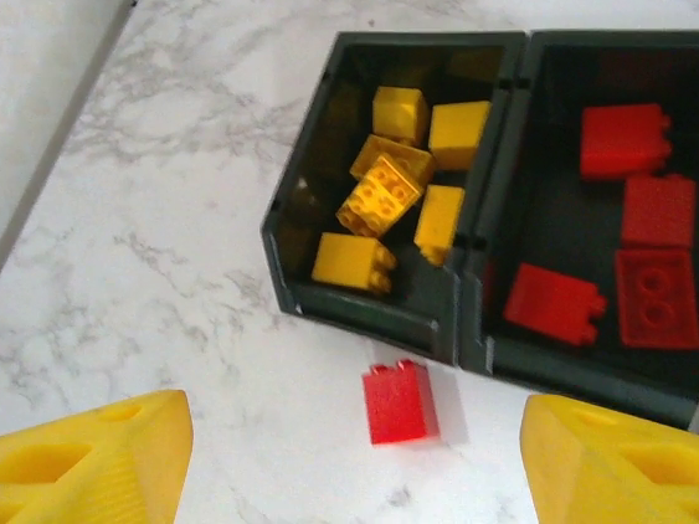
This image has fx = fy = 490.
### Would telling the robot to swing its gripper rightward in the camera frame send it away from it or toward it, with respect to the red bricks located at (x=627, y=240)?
toward it

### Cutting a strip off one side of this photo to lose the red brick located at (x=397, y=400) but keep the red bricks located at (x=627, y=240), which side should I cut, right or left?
left

